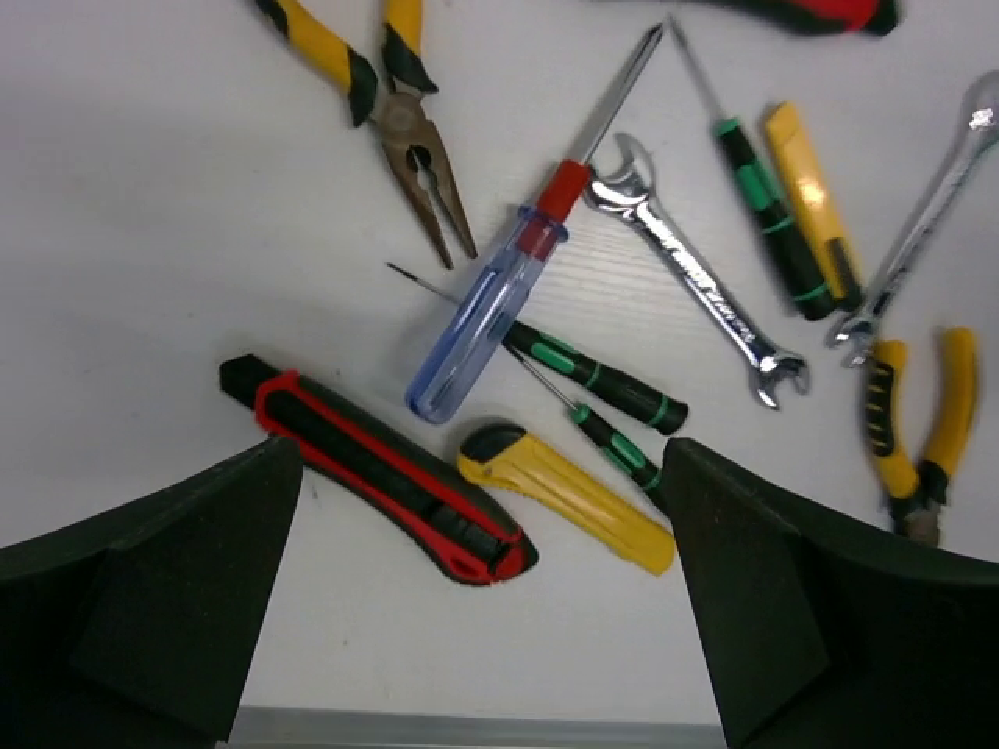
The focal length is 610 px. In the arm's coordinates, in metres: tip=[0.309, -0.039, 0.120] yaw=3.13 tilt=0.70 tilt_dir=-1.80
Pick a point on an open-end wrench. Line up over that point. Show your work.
Open-end wrench: pixel (695, 273)
Where the gripper would land: (446, 373)
Error right in the picture ≈ 0.113 m
Error up in the picture ≈ 0.038 m
Picture right, in the arm's axes = (cos(yaw), sin(yaw)) = (cos(3.13), sin(3.13)) = (-1.000, 0.012)
Picture up, in the arm's axes = (-sin(yaw), cos(yaw)) = (-0.012, -1.000)
Move = error right × picture right + error up × picture up = 0.113 × (-1.000, 0.012) + 0.038 × (-0.012, -1.000) = (-0.113, -0.037) m
Goal = tip + move = (0.309, -0.039) + (-0.113, -0.037) = (0.196, -0.076) m
Distance to move = √((-0.113)² + (-0.037)²) = 0.119 m
Lined up before the move (within 0.02 m)? 0.119 ≥ 0.02, so no
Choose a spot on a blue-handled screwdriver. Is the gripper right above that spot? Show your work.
Blue-handled screwdriver: pixel (476, 320)
Where the gripper would land: (446, 373)
Error right in the picture ≈ 0.013 m
Error up in the picture ≈ 0.021 m
Picture right, in the arm's axes = (cos(yaw), sin(yaw)) = (cos(3.13), sin(3.13)) = (-1.000, 0.012)
Picture up, in the arm's axes = (-sin(yaw), cos(yaw)) = (-0.012, -1.000)
Move = error right × picture right + error up × picture up = 0.013 × (-1.000, 0.012) + 0.021 × (-0.012, -1.000) = (-0.013, -0.021) m
Goal = tip + move = (0.309, -0.039) + (-0.013, -0.021) = (0.296, -0.060) m
Distance to move = √((-0.013)² + (-0.021)²) = 0.025 m
Lined up (within 0.02 m)? 0.025 ≥ 0.02, so no
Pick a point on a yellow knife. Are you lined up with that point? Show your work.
Yellow knife: pixel (570, 500)
Where the gripper would land: (446, 373)
Error right in the picture ≈ 0.056 m
Error up in the picture ≈ -0.062 m
Picture right, in the arm's axes = (cos(yaw), sin(yaw)) = (cos(3.13), sin(3.13)) = (-1.000, 0.012)
Picture up, in the arm's axes = (-sin(yaw), cos(yaw)) = (-0.012, -1.000)
Move = error right × picture right + error up × picture up = 0.056 × (-1.000, 0.012) + (-0.062) × (-0.012, -1.000) = (-0.055, 0.063) m
Goal = tip + move = (0.309, -0.039) + (-0.055, 0.063) = (0.254, 0.024) m
Distance to move = √((-0.055)² + 0.063²) = 0.084 m
Lined up (within 0.02 m)? 0.084 ≥ 0.02, so no
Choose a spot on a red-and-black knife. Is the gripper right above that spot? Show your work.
Red-and-black knife: pixel (376, 492)
Where the gripper would land: (446, 373)
Error right in the picture ≈ -0.030 m
Error up in the picture ≈ -0.050 m
Picture right, in the arm's axes = (cos(yaw), sin(yaw)) = (cos(3.13), sin(3.13)) = (-1.000, 0.012)
Picture up, in the arm's axes = (-sin(yaw), cos(yaw)) = (-0.012, -1.000)
Move = error right × picture right + error up × picture up = -0.030 × (-1.000, 0.012) + (-0.050) × (-0.012, -1.000) = (0.031, 0.050) m
Goal = tip + move = (0.309, -0.039) + (0.031, 0.050) = (0.340, 0.011) m
Distance to move = √(0.031² + 0.050²) = 0.059 m
Lined up (within 0.02 m)? 0.059 ≥ 0.02, so no
